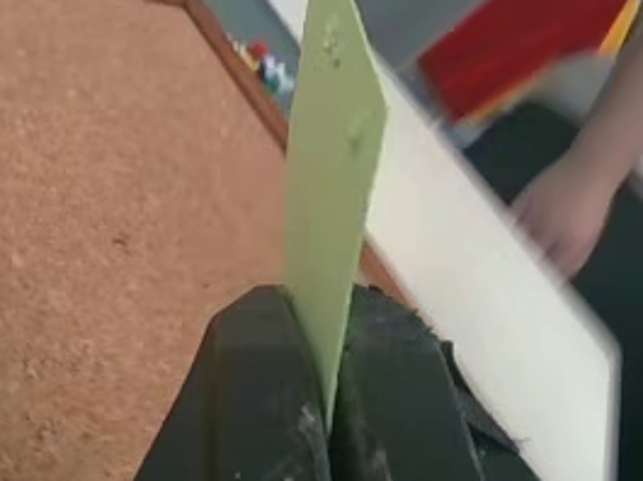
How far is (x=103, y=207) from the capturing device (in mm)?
249

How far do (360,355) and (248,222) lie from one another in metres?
0.24

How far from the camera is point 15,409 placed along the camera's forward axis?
0.591ft

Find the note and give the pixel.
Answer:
[328, 163]

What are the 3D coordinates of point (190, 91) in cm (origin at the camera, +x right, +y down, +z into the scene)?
(-4.8, -5.4, 34.5)

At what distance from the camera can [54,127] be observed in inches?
10.03

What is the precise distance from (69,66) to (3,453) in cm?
14.6

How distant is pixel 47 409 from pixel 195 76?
0.649ft

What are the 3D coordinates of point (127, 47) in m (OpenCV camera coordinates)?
(-0.068, -0.067, 0.327)

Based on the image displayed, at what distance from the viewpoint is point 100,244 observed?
0.24m

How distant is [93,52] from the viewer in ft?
0.99

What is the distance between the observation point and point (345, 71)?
0.08 m

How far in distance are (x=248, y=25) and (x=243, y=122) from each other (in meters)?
0.11

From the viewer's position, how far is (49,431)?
0.18 metres

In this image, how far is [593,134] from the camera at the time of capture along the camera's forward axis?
907 mm
